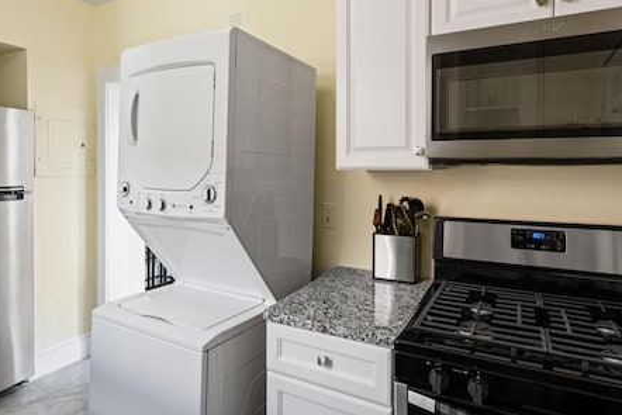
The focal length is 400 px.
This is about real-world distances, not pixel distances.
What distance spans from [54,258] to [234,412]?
208cm

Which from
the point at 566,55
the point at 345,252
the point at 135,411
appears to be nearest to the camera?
the point at 566,55

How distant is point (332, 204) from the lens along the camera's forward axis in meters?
2.11

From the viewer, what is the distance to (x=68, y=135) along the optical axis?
2945 millimetres

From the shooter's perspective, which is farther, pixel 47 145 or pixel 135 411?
pixel 47 145

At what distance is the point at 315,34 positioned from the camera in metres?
2.07

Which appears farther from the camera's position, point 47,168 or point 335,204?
point 47,168

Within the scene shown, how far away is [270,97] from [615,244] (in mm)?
1404

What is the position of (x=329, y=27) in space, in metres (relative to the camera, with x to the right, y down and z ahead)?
(0.10, -0.94, 2.02)

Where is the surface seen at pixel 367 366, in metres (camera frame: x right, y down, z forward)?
(0.18, 0.48, 1.27)

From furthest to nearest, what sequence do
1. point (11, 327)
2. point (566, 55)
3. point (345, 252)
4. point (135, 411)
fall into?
point (11, 327), point (345, 252), point (135, 411), point (566, 55)

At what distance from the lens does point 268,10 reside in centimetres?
222

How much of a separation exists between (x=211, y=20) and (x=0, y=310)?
2.20m

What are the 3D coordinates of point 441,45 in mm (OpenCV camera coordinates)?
(470, -583, 1381)

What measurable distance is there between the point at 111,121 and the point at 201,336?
2192 millimetres

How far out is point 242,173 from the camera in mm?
1534

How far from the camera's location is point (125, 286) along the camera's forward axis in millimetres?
3207

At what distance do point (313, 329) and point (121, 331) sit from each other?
2.62ft

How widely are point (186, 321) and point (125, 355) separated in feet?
0.98

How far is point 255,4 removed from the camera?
227cm

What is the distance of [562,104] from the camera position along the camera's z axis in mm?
1197

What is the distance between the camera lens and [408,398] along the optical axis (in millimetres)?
1172

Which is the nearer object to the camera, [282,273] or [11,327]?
[282,273]
